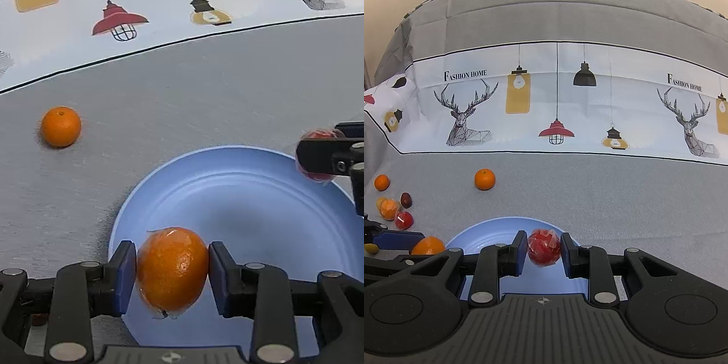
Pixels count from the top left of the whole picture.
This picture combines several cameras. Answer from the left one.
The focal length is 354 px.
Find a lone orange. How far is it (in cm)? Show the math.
Location: (61, 126)
Opposite edges: (60, 106), (60, 149)
Apparent size = 149 - 106 = 43 px
Actual size ≈ 4.0 cm
Depth = focal length · actual size / apparent size = 354 · 4.0 / 43 = 32.9 cm
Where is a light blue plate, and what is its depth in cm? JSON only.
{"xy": [256, 208], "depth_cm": 28.2}
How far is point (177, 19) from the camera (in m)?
0.482
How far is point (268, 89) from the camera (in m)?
0.397
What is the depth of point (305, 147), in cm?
17.9
